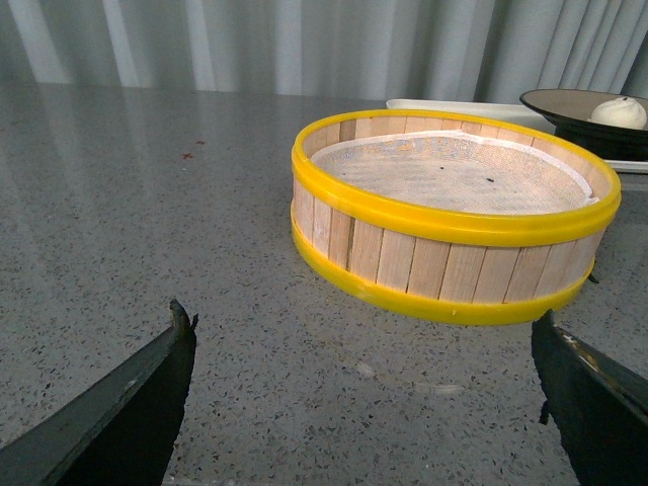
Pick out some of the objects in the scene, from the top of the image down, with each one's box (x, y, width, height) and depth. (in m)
- white round object: [590, 97, 57, 33]; 0.425 m
- round wooden tray: [292, 110, 329, 215]; 0.208 m

